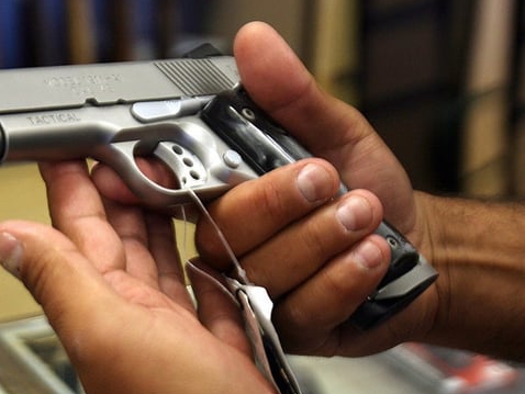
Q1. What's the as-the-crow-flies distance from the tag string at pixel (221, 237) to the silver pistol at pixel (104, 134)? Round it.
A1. Estimated: 6cm.

